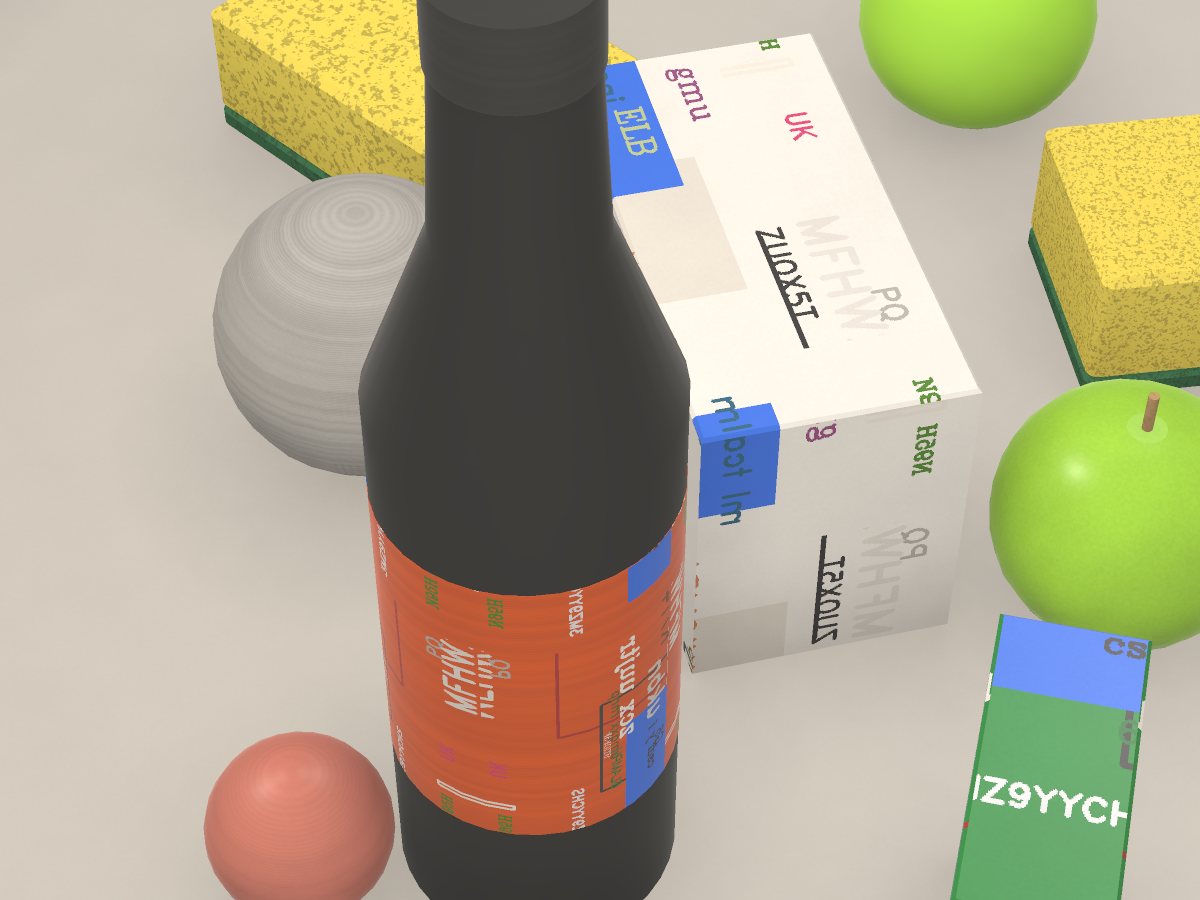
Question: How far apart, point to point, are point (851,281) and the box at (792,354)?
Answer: Close to 0.027 meters.

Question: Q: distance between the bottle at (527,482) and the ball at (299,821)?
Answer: Close to 0.117 meters.

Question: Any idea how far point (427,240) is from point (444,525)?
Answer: Approximately 0.052 meters.

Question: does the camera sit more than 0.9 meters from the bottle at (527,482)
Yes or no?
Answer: No

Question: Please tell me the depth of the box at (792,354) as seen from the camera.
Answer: Roughly 0.564 meters from the viewpoint.

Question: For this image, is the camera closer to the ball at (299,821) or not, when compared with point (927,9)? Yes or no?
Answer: Yes

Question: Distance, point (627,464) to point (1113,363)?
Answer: Just about 0.233 meters.

